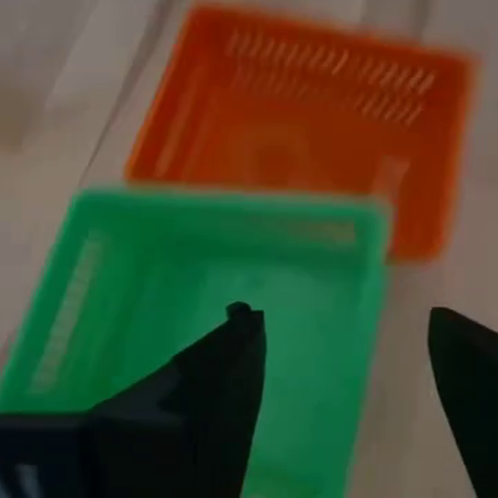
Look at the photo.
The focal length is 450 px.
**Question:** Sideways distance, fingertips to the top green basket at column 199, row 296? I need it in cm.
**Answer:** 7.2 centimetres left.

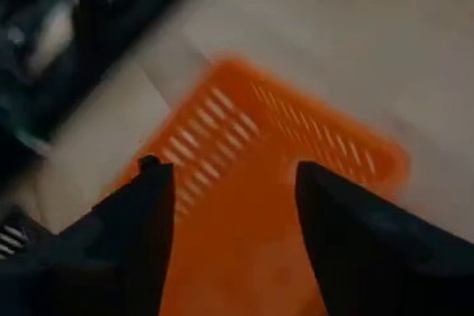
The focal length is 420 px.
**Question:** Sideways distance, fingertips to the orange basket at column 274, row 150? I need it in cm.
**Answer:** 2.9 centimetres right.

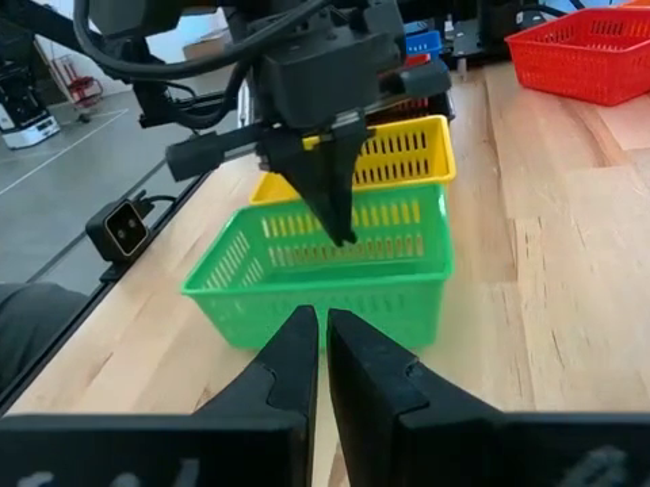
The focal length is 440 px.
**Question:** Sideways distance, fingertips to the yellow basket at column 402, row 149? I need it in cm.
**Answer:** 9.1 centimetres right.

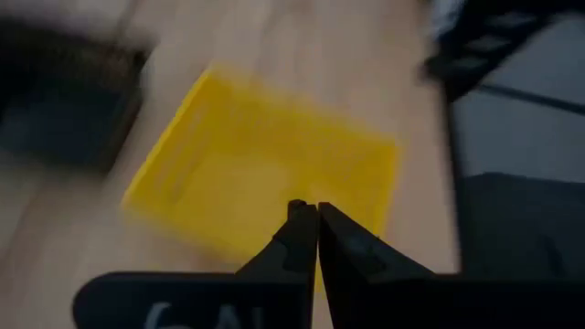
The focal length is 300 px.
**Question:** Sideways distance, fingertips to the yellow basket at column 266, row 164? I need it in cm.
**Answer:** 3.5 centimetres left.

